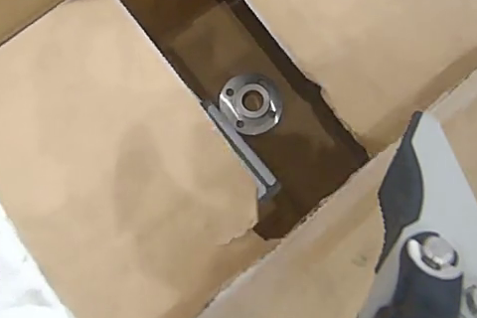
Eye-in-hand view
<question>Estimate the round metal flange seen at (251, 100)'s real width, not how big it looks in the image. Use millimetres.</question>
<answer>51 mm.</answer>
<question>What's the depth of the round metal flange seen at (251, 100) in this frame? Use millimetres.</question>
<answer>420 mm.</answer>
